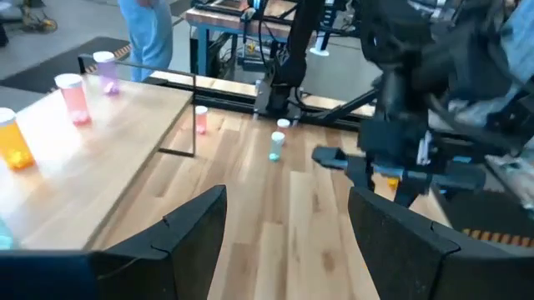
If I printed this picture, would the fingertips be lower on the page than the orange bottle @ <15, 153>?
Yes.
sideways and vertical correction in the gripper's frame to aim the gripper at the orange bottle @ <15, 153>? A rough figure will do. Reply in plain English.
It's 28cm left and 4cm down.
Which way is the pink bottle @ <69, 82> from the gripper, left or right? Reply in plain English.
Left, no doubt.
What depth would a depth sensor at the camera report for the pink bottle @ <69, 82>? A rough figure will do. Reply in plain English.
Maybe 34cm.
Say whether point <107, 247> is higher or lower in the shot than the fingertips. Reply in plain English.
Point <107, 247> is lower in the shot.
